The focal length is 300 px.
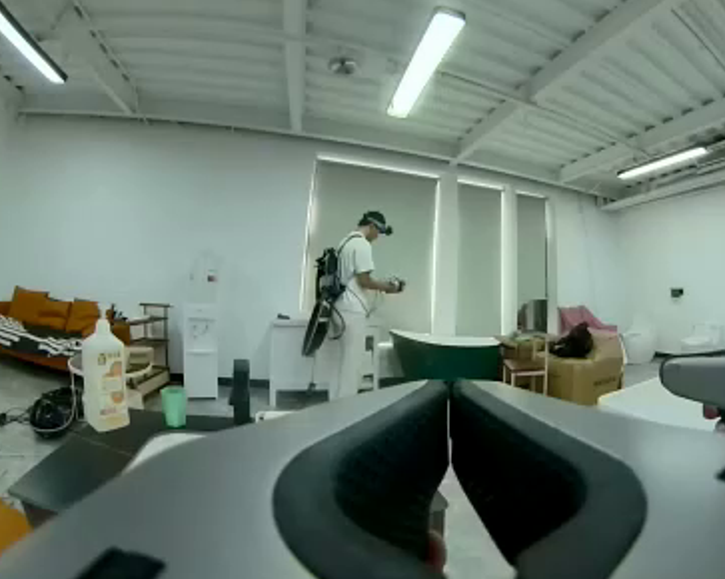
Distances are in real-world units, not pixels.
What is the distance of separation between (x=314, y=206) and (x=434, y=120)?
5.760 ft

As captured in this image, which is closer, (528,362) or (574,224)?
(528,362)

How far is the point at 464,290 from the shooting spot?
12.984ft

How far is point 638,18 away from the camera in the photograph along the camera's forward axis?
34.20 inches

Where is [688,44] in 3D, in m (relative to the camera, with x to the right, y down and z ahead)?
(2.392, -1.829, 0.940)

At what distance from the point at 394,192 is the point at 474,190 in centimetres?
120.5

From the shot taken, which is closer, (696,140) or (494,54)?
(494,54)

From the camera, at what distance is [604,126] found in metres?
2.411

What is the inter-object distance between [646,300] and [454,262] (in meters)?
3.545

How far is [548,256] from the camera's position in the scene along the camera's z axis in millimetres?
4104

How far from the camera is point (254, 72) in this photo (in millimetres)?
2489

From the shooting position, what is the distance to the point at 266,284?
11.437 feet

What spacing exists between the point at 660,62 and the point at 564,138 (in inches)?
64.10

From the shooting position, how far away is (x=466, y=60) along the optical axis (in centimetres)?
195.9

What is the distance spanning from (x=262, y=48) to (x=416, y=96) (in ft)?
4.633

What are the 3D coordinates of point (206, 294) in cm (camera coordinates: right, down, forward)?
(-153.9, 8.2, 302.5)

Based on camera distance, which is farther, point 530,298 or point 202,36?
point 530,298

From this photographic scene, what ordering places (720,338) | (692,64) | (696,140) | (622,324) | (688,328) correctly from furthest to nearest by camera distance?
(622,324) → (688,328) → (720,338) → (696,140) → (692,64)

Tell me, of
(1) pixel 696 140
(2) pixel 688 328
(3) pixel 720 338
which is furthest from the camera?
(2) pixel 688 328

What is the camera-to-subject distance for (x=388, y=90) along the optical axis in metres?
2.584

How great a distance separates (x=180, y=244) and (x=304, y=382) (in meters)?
1.996

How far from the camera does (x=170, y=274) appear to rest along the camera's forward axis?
328.5cm

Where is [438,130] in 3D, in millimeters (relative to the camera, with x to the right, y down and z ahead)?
(855, -1926, 3254)
